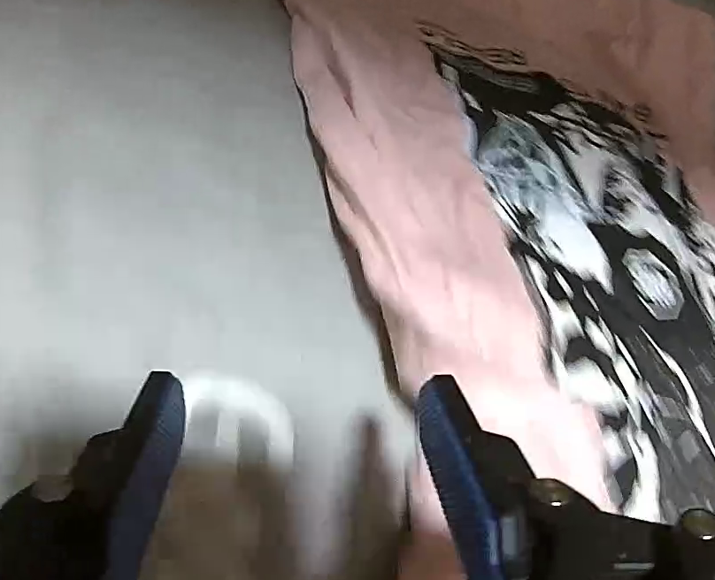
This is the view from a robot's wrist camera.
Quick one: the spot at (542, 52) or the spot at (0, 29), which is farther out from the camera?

Farther: the spot at (542, 52)

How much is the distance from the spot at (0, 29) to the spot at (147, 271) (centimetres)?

14.0 centimetres or so.

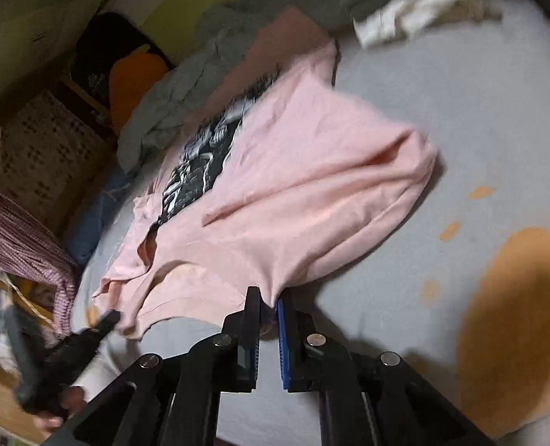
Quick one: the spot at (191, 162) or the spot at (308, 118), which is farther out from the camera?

Farther: the spot at (191, 162)

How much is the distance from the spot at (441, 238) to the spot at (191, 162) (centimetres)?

37.7 centimetres or so.

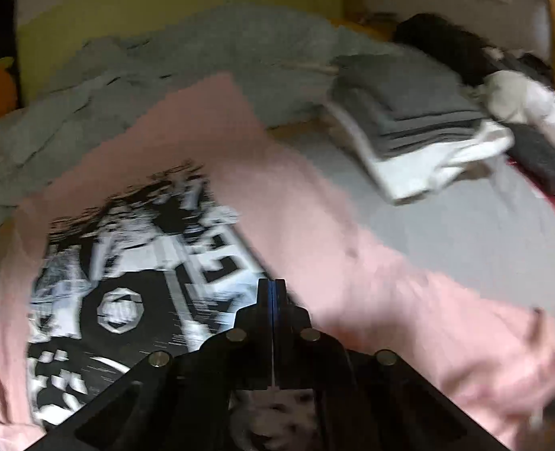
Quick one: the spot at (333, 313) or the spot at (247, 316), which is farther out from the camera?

Farther: the spot at (333, 313)

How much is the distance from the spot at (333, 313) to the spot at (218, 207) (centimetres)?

15.3 centimetres or so.

